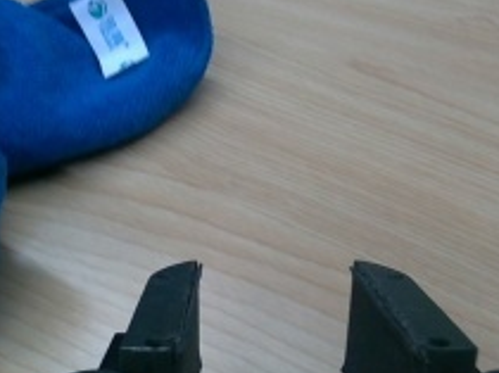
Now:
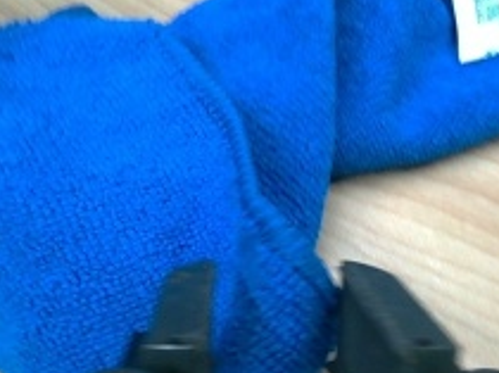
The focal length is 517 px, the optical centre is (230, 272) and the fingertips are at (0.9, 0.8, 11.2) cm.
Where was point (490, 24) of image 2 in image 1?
[119, 48]
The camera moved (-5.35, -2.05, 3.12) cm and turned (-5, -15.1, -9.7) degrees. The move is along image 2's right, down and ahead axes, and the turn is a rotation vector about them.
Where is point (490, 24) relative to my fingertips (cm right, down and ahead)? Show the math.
Same point in image 1: (119, 48)
Lens distortion: small
Corrected for the turn = (119, 48) rotated by (5, 15.1, 9.7) degrees = (299, -9)
Parallax in x = 299 - 490 = -191 px
Pixels from centre = 299 - 230 = 69 px
Depth = (focal length · move right - pixels from centre · move ahead) / parallax = (517 · (-5.35) - 69 · 3.12) / (-191) = (-2765.95 - 215.28) / (-191) = -2981.23 / (-191) = 15.6 cm
Right of the camera = (x - centre x) · depth / focal length = (490 - 230) · 15.6 / 517 = 7.8 cm
Down from the camera = (y - centre y) · depth / focal length = (24 - 272) · 15.6 / 517 = -7.5 cm
Offset = (right, down, depth) - fingertips = (7.8, -7.5, 15.6) - (0.9, 0.8, 11.2) = (6.9, -8.3, 4.4) cm
Between the fingers? no
